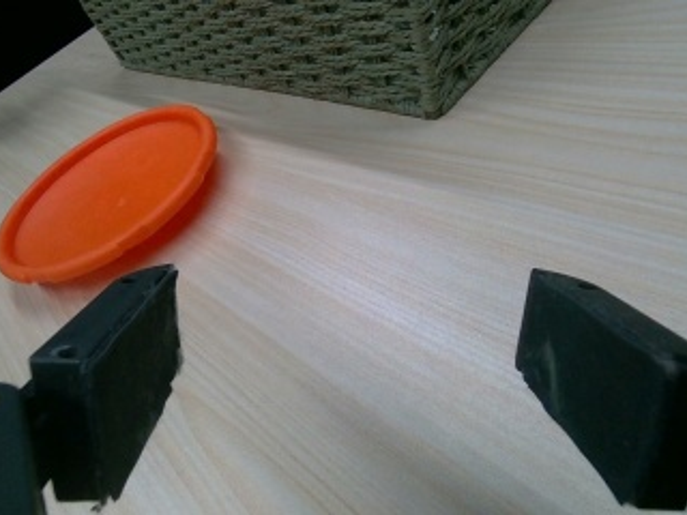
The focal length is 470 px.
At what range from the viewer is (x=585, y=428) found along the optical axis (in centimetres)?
8.2

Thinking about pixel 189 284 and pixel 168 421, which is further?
pixel 189 284

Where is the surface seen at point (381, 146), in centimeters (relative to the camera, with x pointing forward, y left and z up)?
(23.8, -1.8, 5.6)

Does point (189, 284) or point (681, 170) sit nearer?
point (681, 170)

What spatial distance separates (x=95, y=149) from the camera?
0.315 m

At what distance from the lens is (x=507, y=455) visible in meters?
0.133

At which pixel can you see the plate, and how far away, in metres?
[112, 187], 0.285 metres

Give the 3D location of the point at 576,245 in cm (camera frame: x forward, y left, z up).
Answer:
(16.9, -8.0, 0.4)

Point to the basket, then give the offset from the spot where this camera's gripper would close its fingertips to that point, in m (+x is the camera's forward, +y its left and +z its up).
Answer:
[320,48], offset (0.144, 0.012, 0.122)

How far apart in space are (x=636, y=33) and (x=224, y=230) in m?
0.220

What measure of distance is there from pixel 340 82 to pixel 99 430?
0.240 m

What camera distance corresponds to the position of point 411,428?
0.146 meters

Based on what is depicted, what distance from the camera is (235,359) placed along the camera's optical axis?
18.2 cm

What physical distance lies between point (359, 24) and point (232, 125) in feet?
0.377

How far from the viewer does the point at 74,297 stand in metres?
0.240

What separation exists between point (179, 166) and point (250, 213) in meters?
0.068

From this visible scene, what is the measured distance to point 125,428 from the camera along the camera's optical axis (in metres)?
0.071

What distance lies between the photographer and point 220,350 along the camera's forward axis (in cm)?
18.7

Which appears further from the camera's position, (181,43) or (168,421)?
(181,43)
